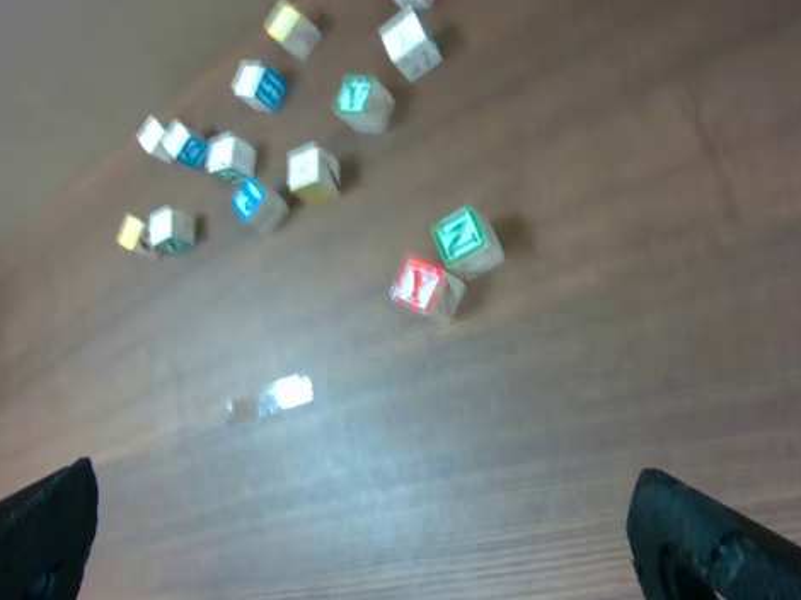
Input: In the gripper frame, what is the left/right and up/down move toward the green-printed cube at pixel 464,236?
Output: Right 6.1 centimeters and down 3.8 centimeters
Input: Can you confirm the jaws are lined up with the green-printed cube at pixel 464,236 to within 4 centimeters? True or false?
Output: False
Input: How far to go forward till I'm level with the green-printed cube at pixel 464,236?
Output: 25.1 centimeters
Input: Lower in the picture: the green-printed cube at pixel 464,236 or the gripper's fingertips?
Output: The gripper's fingertips
